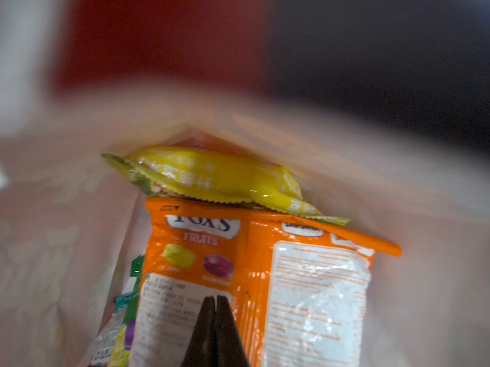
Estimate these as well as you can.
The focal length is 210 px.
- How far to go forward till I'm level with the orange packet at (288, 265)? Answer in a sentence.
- The orange packet at (288, 265) lies ahead of the gripper tips, along the gripper axis, by 1.3 in.
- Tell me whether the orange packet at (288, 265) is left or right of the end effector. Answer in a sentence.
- With respect to the fingers, the orange packet at (288, 265) is located on the right.
